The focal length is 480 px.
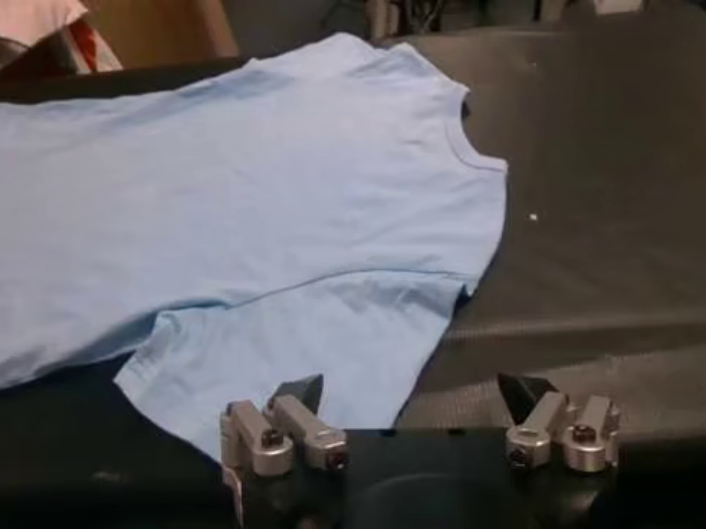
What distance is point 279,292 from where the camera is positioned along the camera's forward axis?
0.308m

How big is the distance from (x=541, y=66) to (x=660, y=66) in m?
0.124

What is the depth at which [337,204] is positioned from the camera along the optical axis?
0.366 metres

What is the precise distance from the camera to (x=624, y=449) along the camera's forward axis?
0.699 feet

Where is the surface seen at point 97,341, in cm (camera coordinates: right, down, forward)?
(-15.1, 4.6, 29.0)

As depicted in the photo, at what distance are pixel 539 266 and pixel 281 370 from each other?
17.4cm

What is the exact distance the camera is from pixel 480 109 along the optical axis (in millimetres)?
447

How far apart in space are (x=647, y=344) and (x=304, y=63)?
457 millimetres

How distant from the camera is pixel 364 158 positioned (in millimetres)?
405

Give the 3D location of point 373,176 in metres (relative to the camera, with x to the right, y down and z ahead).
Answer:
(0.017, -0.072, 0.386)

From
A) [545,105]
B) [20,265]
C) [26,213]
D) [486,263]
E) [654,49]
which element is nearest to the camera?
[486,263]

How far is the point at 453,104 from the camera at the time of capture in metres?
0.450

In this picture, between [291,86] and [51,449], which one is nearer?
[51,449]

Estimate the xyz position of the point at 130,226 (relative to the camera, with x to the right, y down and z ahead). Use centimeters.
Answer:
(-16.7, -2.8, 36.8)

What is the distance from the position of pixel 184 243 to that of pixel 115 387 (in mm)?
114

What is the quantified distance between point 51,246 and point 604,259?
38.9 cm

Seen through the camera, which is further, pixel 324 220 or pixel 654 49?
pixel 654 49

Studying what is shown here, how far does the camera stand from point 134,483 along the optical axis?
233 millimetres

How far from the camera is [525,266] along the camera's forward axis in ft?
0.986

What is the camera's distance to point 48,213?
0.393 metres

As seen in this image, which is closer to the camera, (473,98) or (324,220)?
(324,220)

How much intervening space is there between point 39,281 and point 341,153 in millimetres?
243

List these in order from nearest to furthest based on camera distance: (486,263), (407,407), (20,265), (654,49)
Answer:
(407,407) < (486,263) < (20,265) < (654,49)
